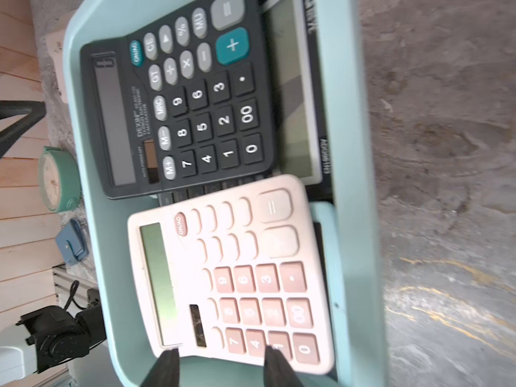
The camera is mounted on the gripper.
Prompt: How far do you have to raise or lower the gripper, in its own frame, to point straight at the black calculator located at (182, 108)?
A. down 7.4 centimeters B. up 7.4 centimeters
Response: B

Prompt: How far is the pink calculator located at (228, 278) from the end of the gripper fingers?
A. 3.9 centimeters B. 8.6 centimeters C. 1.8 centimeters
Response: B

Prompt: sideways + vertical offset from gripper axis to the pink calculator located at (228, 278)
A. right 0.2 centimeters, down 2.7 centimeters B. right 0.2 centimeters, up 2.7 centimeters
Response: A

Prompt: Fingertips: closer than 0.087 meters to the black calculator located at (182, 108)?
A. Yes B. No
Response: B

